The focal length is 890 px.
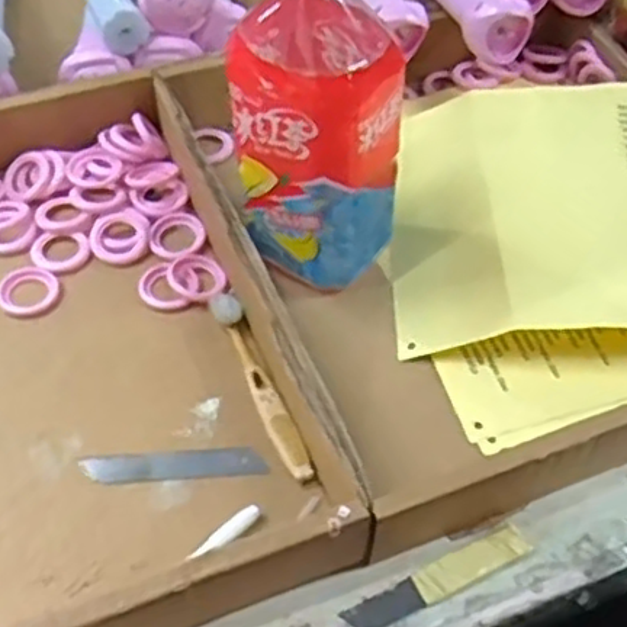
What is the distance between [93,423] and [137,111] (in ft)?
0.797

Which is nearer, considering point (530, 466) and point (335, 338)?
point (530, 466)

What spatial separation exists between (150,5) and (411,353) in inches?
12.34

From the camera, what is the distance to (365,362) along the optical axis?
538 millimetres

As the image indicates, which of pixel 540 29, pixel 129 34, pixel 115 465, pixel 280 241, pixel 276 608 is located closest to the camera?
pixel 276 608

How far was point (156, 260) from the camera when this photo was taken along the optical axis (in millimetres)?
589

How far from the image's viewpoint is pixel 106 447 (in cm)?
51.7

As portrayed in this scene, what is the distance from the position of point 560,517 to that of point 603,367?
0.362 feet

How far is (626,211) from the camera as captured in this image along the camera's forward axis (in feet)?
1.929

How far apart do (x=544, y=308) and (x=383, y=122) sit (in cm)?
15.1

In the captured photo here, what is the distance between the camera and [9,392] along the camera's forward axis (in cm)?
53.2

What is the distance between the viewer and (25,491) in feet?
1.612

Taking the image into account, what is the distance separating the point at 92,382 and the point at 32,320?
0.060 metres

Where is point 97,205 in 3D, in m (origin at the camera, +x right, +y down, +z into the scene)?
(-0.144, -0.072, 0.610)

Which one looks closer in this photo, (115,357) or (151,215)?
(115,357)

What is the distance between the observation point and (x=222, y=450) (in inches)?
19.90

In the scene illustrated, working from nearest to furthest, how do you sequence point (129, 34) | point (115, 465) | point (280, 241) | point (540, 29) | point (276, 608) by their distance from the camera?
point (276, 608) < point (115, 465) < point (280, 241) < point (129, 34) < point (540, 29)

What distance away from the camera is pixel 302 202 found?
0.520 meters

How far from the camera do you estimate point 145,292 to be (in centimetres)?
57.1

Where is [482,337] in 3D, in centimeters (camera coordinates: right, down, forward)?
(10.3, 1.5, 53.8)

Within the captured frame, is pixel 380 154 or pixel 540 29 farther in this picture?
pixel 540 29

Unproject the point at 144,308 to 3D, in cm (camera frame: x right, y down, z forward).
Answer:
(-10.6, -0.3, 56.8)
